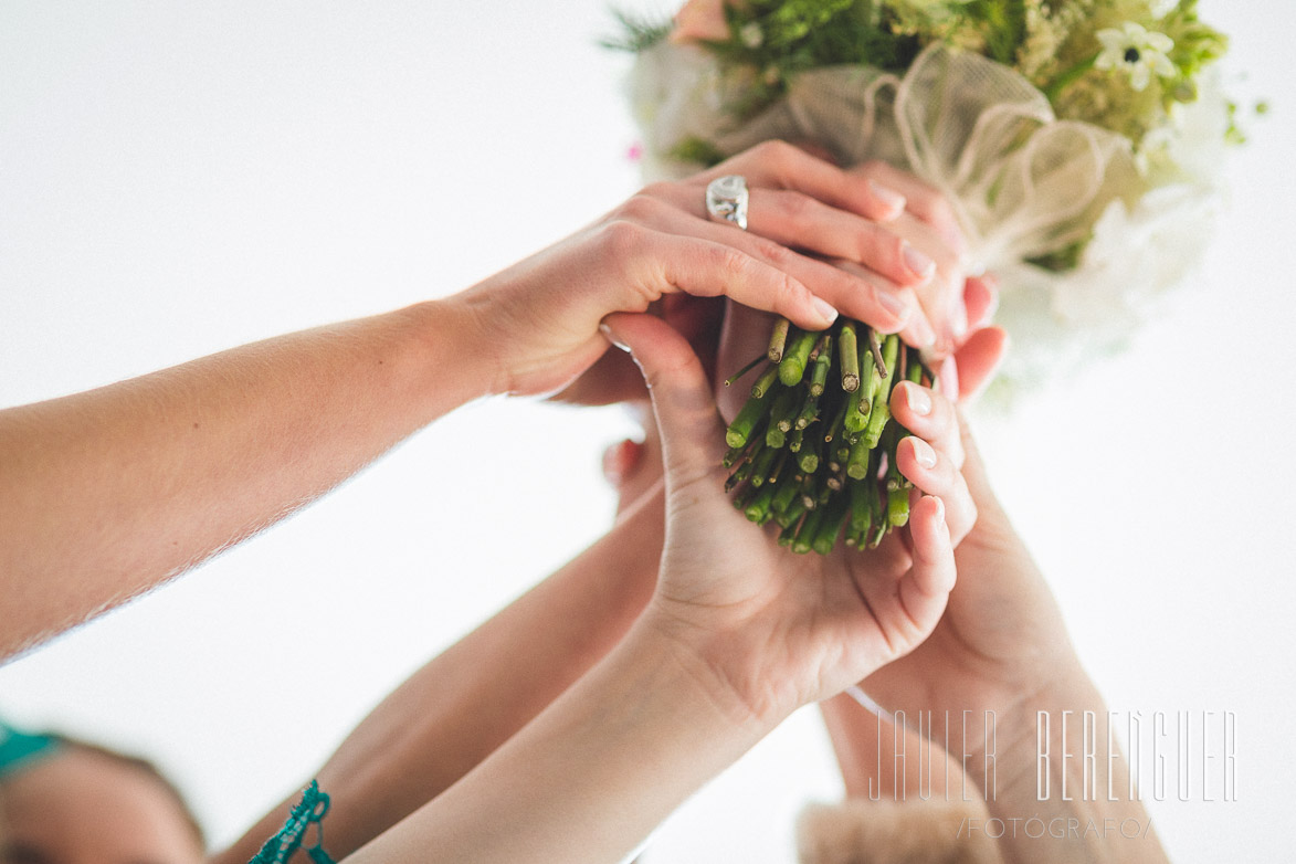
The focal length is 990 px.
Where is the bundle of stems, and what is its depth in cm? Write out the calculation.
Position in the image: (822, 435)
Opposite edges: (803, 552), (843, 318)
Size in pixels = √((843 - 803)² + (552 - 318)²) = 237 px
Real size ≈ 8.5 cm
Depth = focal length · real size / size in pixels = 990 · 8.5 / 237 = 35.5 cm
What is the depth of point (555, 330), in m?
0.404
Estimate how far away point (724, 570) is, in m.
0.361
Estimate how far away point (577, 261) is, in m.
0.395
